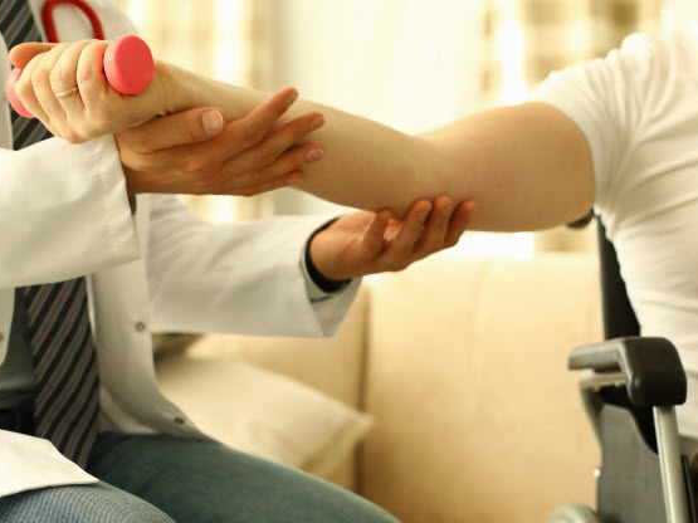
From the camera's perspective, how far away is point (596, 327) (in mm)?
1723

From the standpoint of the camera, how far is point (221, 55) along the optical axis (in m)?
2.50

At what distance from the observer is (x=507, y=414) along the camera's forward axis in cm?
182

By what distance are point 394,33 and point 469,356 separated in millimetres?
1054

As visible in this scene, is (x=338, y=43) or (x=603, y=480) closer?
(x=603, y=480)

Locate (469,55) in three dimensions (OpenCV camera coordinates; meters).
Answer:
(0.33, -0.56, 2.29)

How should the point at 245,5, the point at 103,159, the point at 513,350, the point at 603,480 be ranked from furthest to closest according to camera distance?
the point at 245,5 > the point at 513,350 > the point at 603,480 > the point at 103,159

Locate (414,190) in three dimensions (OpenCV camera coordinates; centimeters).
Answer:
(7, -8, 93)

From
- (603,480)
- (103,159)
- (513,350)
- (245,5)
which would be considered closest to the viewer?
(103,159)

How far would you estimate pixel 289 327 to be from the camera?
3.67 ft

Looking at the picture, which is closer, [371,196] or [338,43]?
[371,196]

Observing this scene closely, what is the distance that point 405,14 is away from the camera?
241 centimetres

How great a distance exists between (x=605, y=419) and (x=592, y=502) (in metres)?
0.81

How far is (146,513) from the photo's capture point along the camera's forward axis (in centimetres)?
74

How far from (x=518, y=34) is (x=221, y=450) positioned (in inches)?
57.3

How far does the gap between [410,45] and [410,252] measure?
156 cm

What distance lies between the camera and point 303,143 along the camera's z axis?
33.7 inches

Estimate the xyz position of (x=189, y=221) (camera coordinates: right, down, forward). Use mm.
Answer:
(-232, -58, 1218)

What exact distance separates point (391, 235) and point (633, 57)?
1.30 feet

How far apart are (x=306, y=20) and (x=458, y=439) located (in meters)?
1.40

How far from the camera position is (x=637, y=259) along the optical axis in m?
1.05

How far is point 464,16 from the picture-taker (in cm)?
229

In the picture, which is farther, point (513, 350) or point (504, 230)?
point (513, 350)
